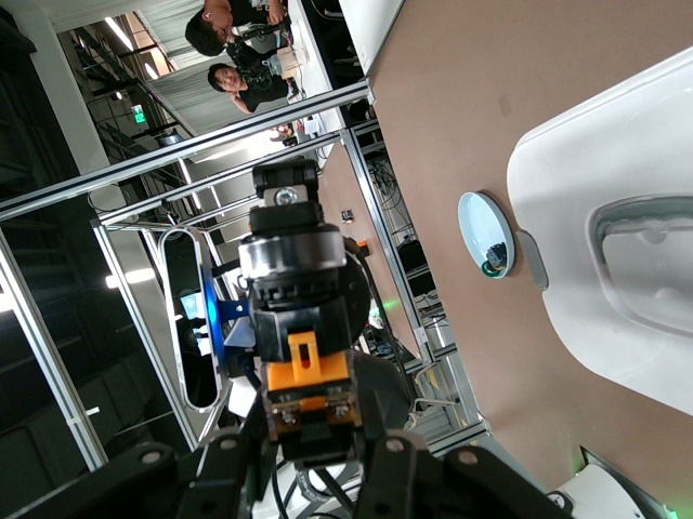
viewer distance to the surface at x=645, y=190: 27 cm
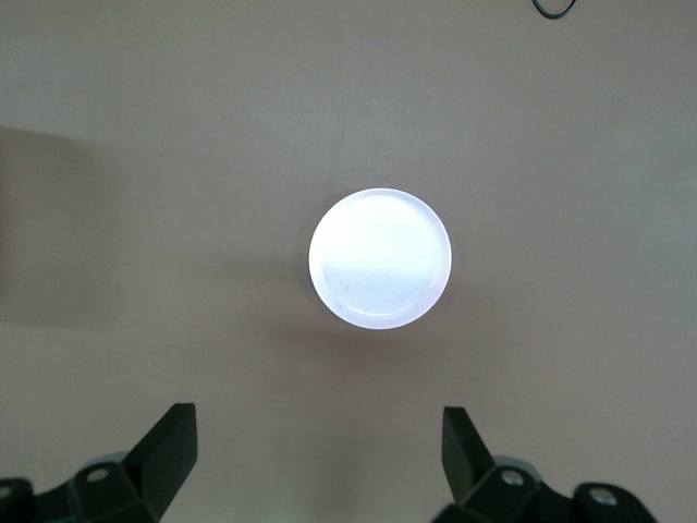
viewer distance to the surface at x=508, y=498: 10 cm
